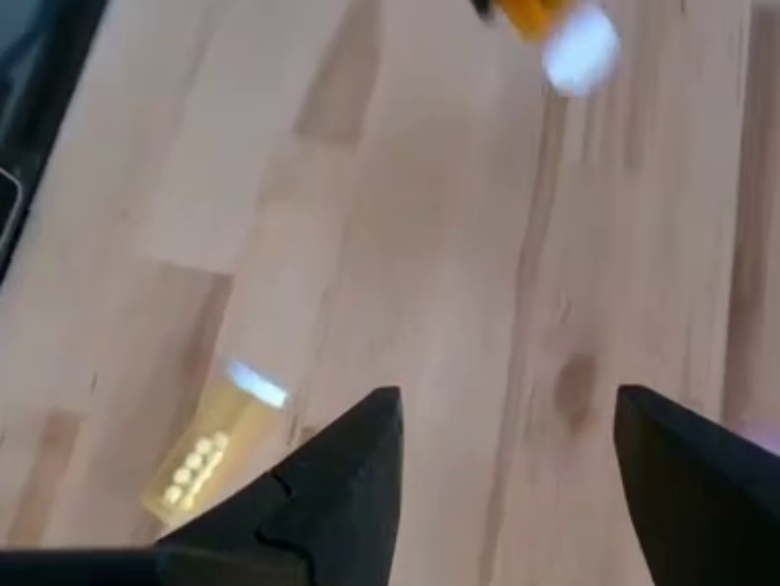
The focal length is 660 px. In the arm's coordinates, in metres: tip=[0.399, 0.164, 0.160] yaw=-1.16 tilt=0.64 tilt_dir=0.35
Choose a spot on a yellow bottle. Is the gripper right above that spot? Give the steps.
Yellow bottle: at (239, 403)
Where the gripper would land: (464, 457)
Error right in the image ≈ -0.093 m
Error up in the image ≈ 0.021 m
Image right, in the arm's axes = (cos(yaw), sin(yaw)) = (cos(-1.16), sin(-1.16)) = (0.399, -0.917)
Image up, in the arm's axes = (-sin(yaw), cos(yaw)) = (0.917, 0.399)
Move = error right * image right + error up * image up = -0.093 * (0.399, -0.917) + 0.021 * (0.917, 0.399) = (-0.018, 0.094) m
Goal = tip + move = (0.399, 0.164) + (-0.018, 0.094) = (0.381, 0.258) m
Distance to move = sqrt((-0.018)^2 + 0.094^2) = 0.096 m
Lined up (within 0.02 m)? 0.096 >= 0.02, so no
